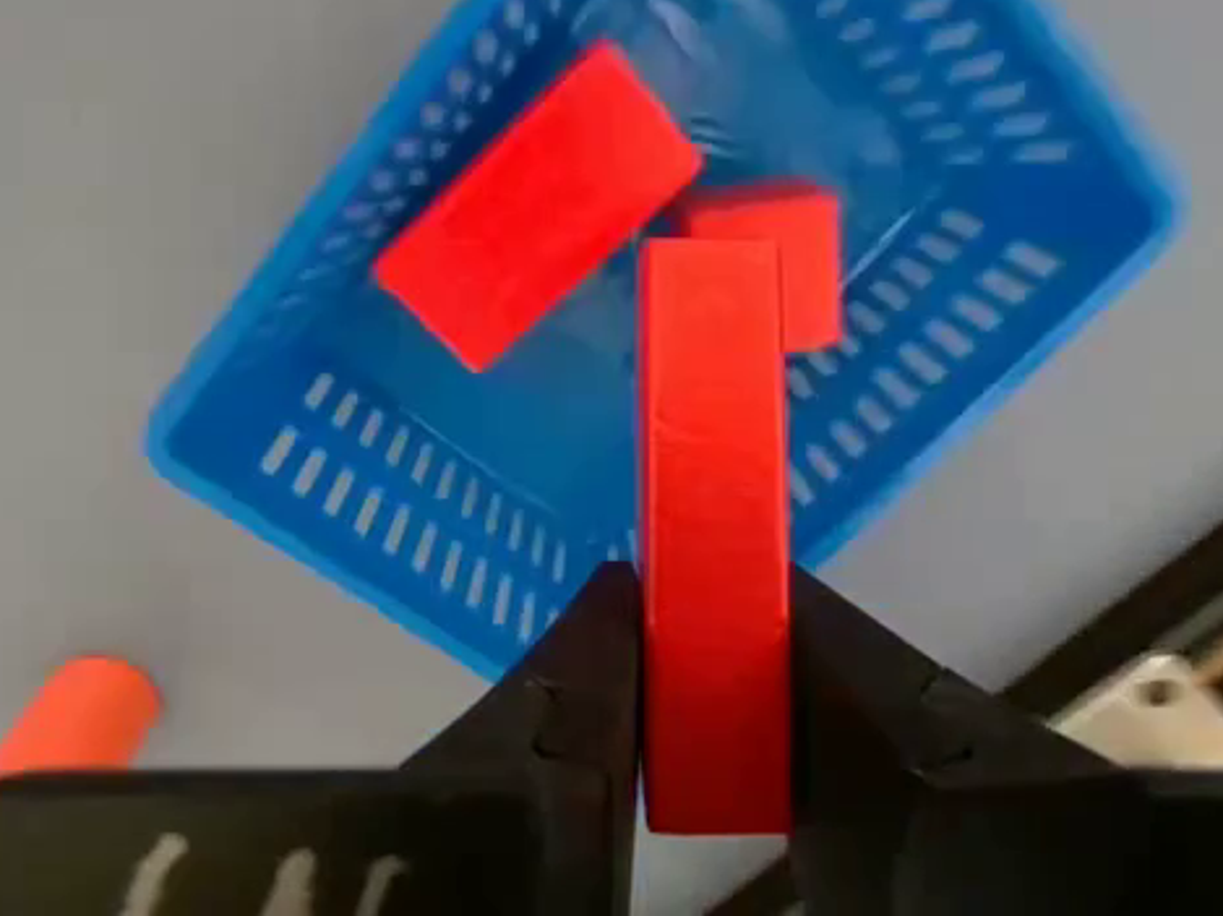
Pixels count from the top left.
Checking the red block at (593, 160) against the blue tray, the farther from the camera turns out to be the blue tray.
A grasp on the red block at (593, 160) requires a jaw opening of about 28mm.
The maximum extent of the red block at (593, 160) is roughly 57mm.
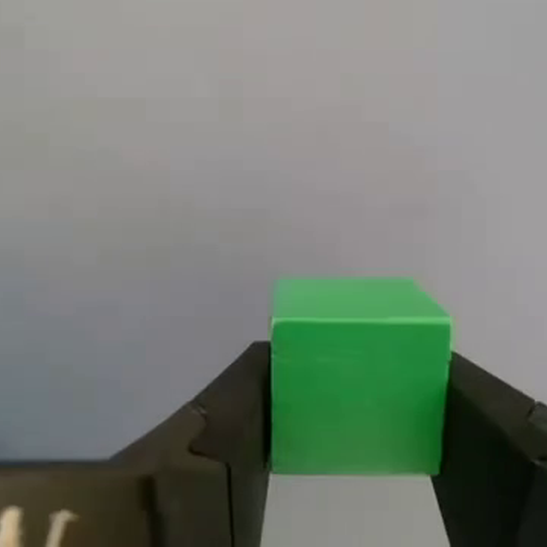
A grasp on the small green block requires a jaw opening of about 30mm.
